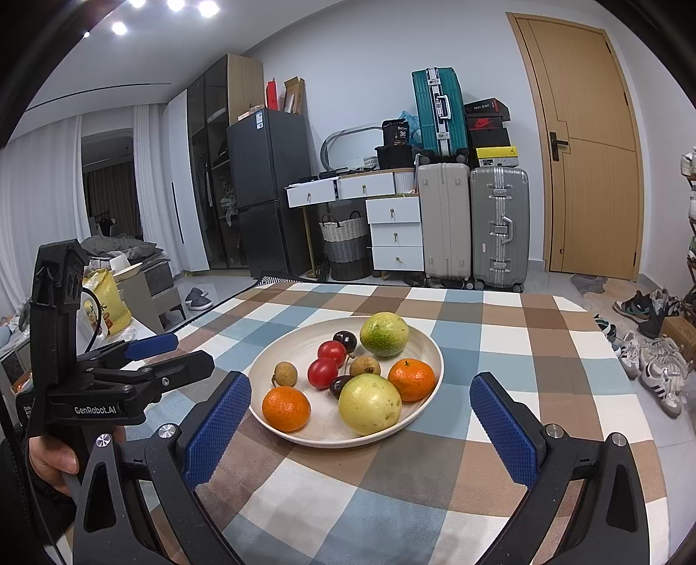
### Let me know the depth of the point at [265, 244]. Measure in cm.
Approximately 222.0cm.

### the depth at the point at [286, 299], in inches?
Somewhere near 21.1in.

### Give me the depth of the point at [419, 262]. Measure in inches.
69.6in.

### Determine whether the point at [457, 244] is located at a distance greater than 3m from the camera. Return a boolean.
false

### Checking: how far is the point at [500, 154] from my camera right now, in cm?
Its depth is about 131.6cm.

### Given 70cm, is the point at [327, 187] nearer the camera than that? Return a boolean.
false

